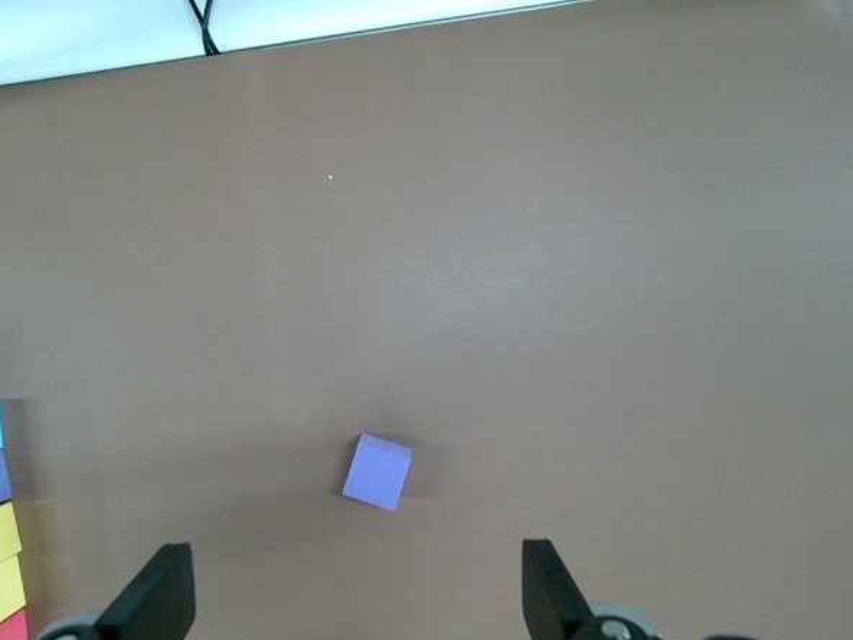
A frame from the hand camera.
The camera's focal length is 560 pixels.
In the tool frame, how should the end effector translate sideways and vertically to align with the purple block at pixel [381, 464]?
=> left: 0.001 m, down: 0.115 m
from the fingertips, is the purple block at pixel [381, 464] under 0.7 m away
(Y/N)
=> Y
